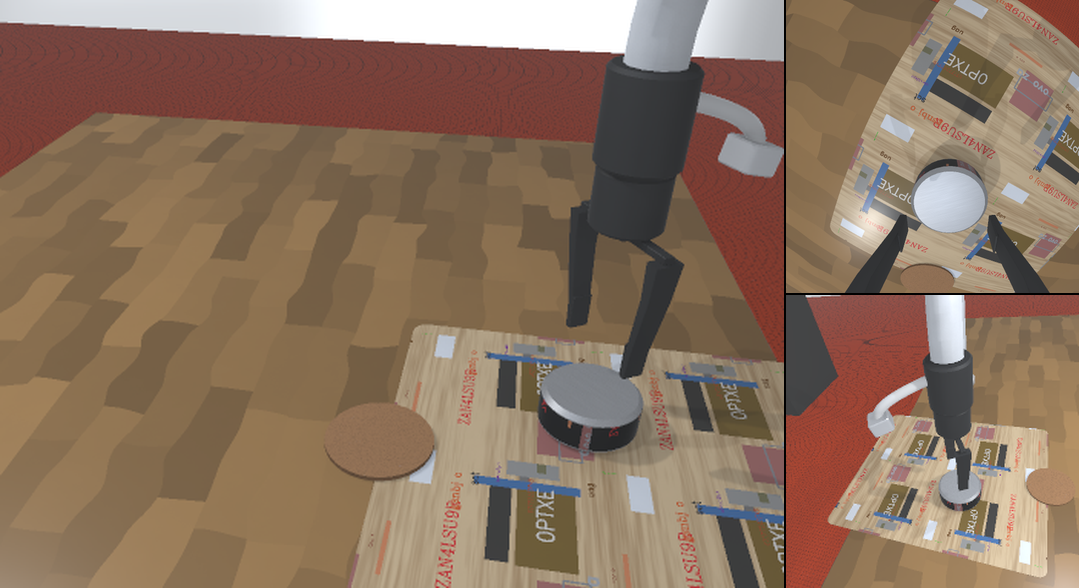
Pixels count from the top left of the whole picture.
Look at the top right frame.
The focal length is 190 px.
(1) Current distance from fingertips to the coaster at (927, 278)? No need to be exact.
Solution: 7 inches
